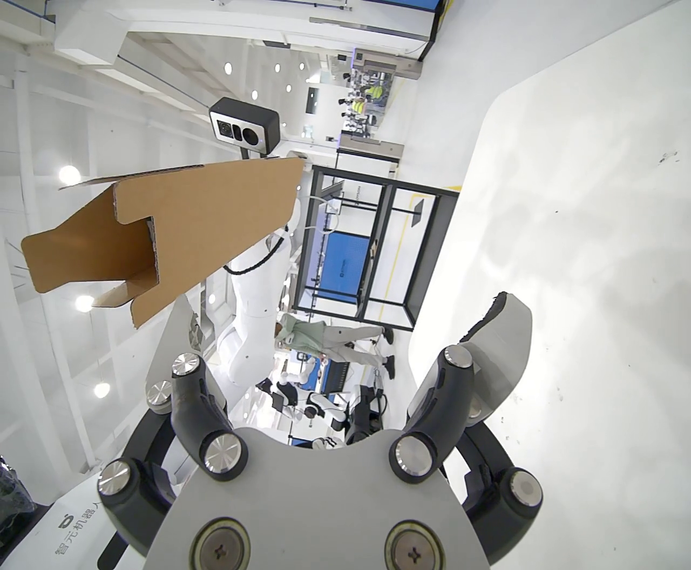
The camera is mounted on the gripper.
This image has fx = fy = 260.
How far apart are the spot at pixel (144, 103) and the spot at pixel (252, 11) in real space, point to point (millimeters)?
1858 millimeters.

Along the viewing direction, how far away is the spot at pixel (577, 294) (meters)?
0.231 meters.

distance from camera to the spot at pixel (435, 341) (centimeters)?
54.2 centimeters.

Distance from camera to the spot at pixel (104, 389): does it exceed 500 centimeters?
No.

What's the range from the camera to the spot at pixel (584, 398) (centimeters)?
20.7 centimeters.

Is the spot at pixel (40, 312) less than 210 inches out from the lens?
Yes.

